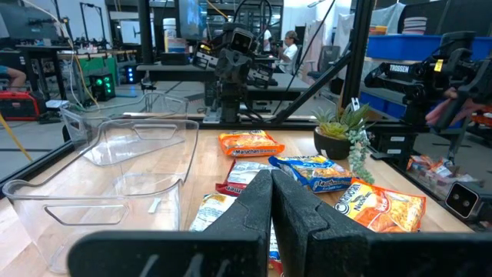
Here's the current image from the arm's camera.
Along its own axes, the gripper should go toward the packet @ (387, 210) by 17.9 cm to the right and 14.9 cm down.
